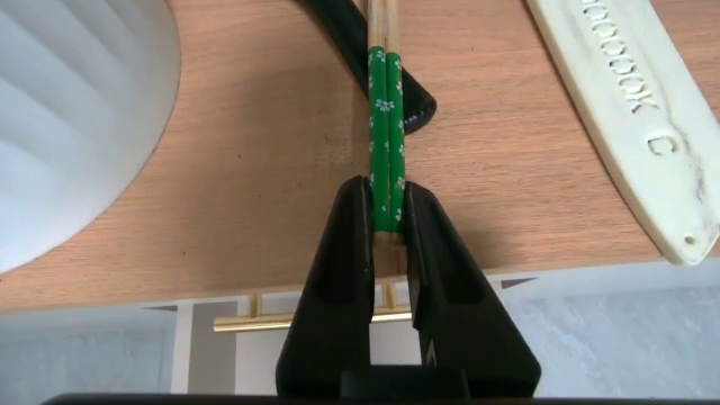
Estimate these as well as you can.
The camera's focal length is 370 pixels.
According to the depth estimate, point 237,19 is 6.8 inches from the camera.
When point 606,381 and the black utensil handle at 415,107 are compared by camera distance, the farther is point 606,381.
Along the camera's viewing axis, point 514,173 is 5.9 inches out.
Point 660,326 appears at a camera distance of 32.0 inches.
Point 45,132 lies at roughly 4.4 inches from the camera.
